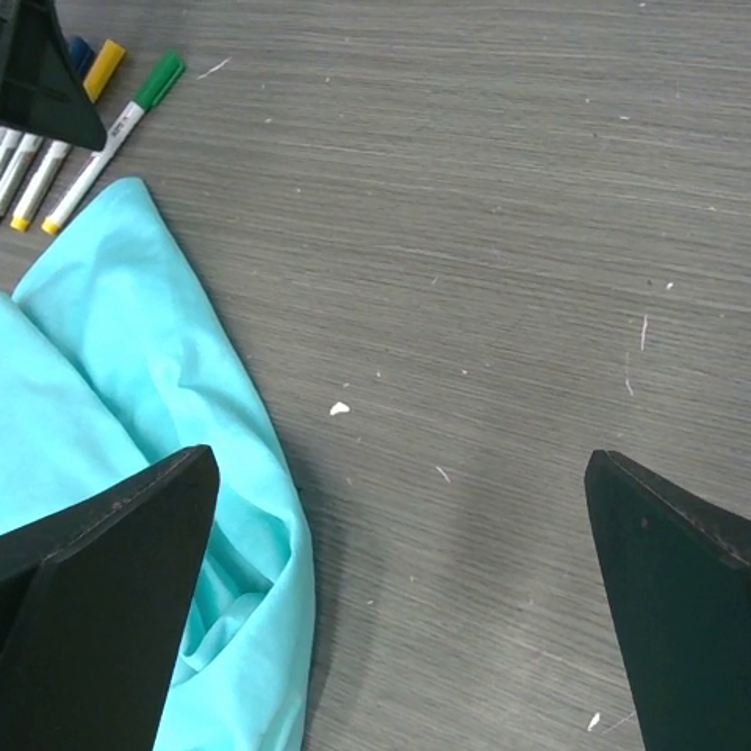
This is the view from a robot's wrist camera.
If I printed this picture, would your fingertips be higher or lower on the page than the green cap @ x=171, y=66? Lower.
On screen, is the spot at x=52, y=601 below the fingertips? Yes.
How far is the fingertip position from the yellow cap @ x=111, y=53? 41.9 centimetres.
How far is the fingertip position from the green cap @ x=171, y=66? 38.2 centimetres.
